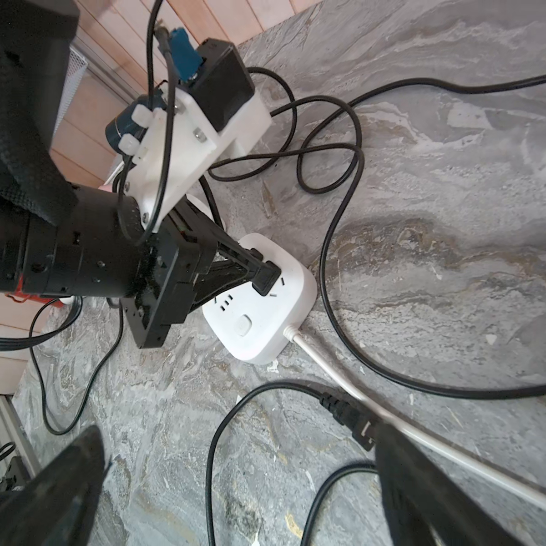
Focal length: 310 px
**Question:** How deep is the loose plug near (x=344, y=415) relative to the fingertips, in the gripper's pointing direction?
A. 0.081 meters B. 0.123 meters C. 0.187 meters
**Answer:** A. 0.081 meters

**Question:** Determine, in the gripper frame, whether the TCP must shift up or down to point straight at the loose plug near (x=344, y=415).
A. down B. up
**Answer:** A. down

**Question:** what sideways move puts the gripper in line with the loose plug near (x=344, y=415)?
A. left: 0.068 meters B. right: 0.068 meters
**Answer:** B. right: 0.068 meters

